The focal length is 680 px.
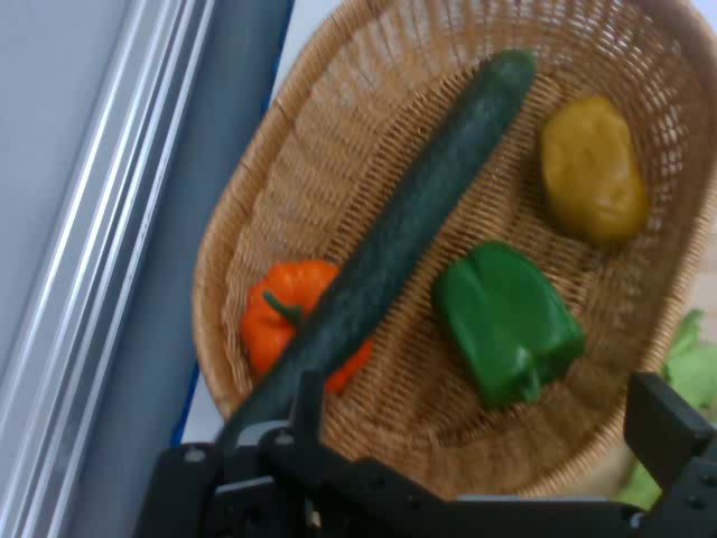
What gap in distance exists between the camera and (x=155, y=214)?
60.0 cm

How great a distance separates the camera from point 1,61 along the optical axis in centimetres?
50.4

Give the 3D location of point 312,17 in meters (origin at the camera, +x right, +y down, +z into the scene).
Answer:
(-0.039, -0.207, 0.561)

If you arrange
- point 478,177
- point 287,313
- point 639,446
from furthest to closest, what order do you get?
point 478,177 > point 287,313 > point 639,446

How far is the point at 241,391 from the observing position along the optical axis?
1.281 feet

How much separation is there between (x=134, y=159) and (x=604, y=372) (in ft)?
1.31

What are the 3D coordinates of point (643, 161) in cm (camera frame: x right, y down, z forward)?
(17.2, -6.4, 41.4)

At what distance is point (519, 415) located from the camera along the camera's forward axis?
15.34 inches

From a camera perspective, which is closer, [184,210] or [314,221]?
[314,221]

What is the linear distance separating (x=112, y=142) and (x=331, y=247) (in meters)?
0.21

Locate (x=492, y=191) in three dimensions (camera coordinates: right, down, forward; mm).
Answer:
(88, -51, 449)

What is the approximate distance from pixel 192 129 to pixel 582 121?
416 mm

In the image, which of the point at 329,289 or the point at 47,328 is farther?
the point at 47,328

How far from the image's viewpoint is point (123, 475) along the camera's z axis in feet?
1.83

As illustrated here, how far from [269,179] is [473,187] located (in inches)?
5.30

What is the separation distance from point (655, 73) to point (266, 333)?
28.1 cm

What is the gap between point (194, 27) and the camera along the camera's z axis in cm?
64.0

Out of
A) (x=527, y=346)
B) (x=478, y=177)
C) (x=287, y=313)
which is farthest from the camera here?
(x=478, y=177)

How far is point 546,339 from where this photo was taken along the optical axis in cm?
34.1

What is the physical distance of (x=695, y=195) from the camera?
0.35 metres

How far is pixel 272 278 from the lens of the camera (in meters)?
0.40

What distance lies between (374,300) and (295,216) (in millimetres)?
117

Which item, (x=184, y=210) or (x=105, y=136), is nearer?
(x=105, y=136)
